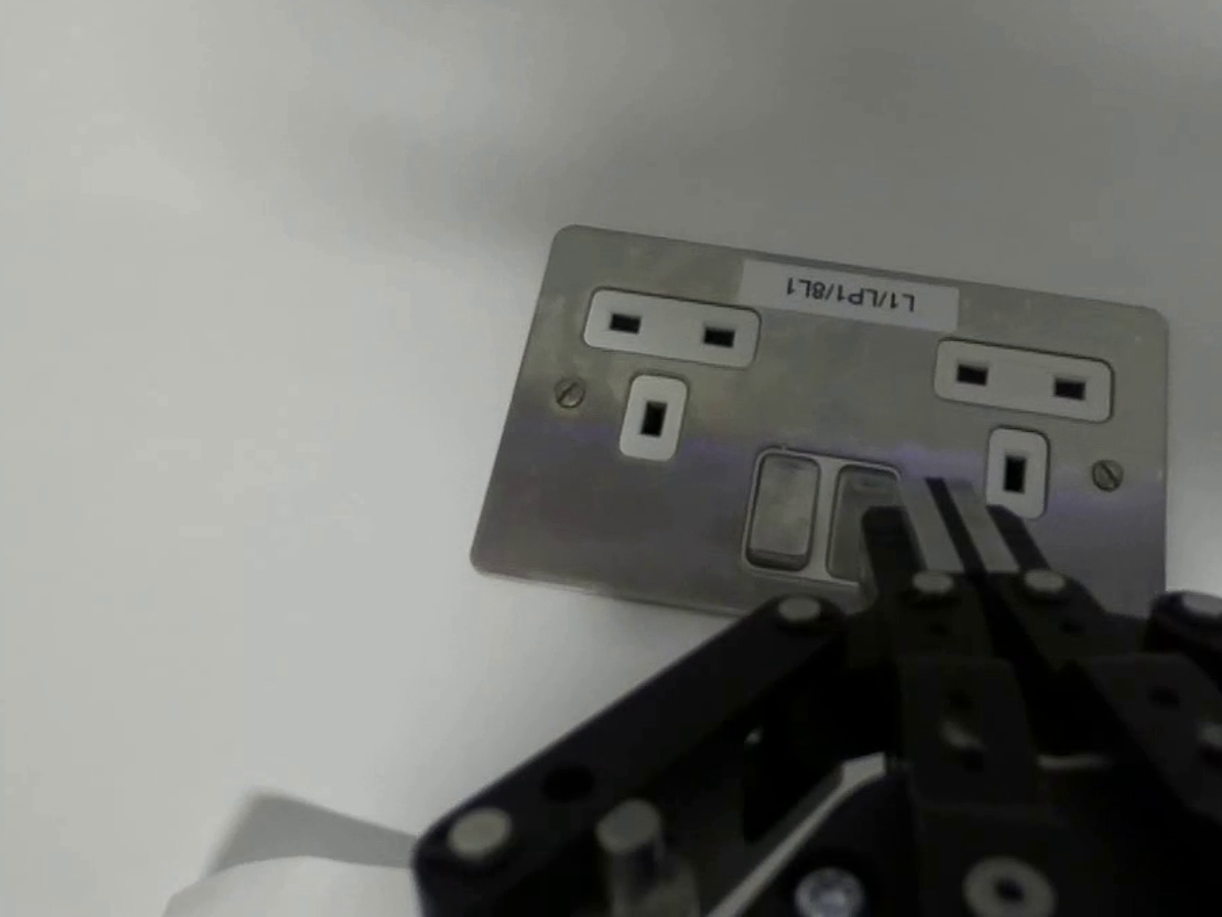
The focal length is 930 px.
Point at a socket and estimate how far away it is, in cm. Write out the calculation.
Pixel: (846, 396)
Edge pixels: (511, 400), (1165, 493)
Apparent span = sqrt((1165 - 511)^2 + (493 - 400)^2) = 661 px
Actual span ≈ 14.5 cm
Distance = focal length * actual span / apparent span = 930 * 14.5 / 661 = 20.4 cm
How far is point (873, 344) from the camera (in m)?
0.214
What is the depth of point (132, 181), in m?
0.230
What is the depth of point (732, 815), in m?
0.103
